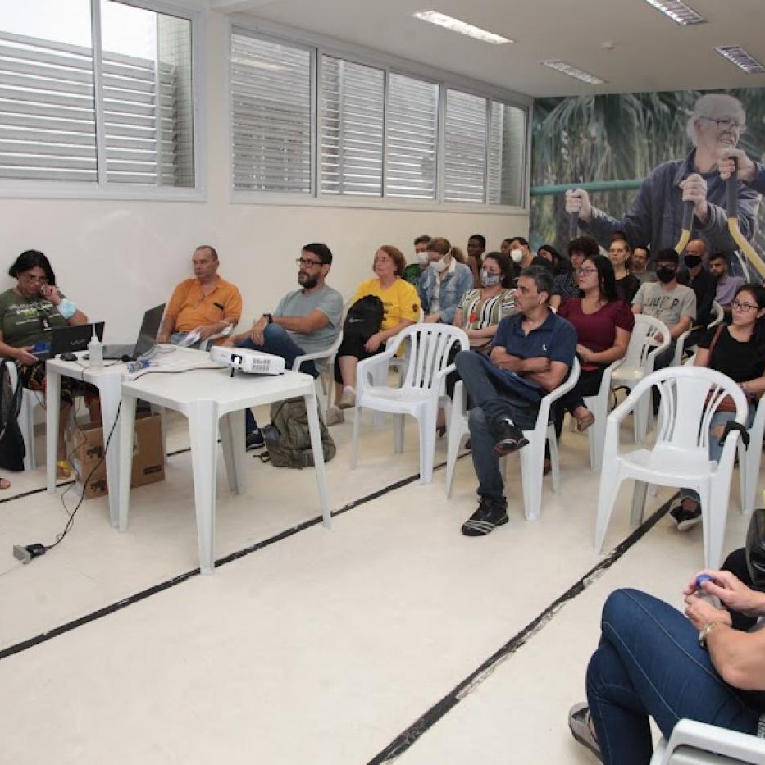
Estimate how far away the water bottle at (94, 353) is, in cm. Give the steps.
Endpoints: (95, 335), (95, 368)
Real size ≈ 14.7 cm
Apparent size = 368 − 335 = 33 px
Focal length ≈ 770 px
Depth = focal length × real size / apparent size = 770 × 14.7 / 33 = 343.0 cm
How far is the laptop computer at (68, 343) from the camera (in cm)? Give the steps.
Endpoints: (32, 348), (103, 332)
Real size ≈ 34.3 cm
Apparent size = √((103 − 32)² + (348 − 332)²) = 73 px
Depth = focal length × real size / apparent size = 770 × 34.3 / 73 = 361.8 cm
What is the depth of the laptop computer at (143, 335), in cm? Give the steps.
Endpoints: (103, 357), (165, 305)
Real size ≈ 38.6 cm
Apparent size = √((165 − 103)² + (357 − 305)²) = 81 px
Depth = focal length × real size / apparent size = 770 × 38.6 / 81 = 366.9 cm
